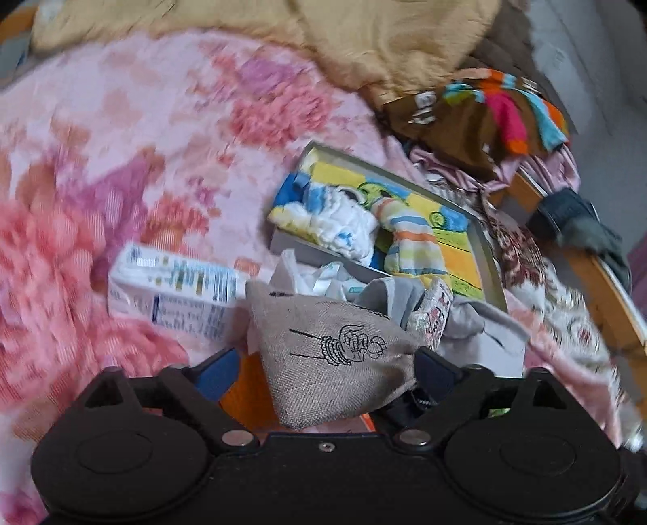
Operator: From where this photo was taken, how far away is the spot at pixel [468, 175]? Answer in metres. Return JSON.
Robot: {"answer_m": 0.604}
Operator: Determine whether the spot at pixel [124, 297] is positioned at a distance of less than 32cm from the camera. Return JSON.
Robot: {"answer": true}
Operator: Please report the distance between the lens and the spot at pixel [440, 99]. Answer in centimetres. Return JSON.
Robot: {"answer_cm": 63.8}
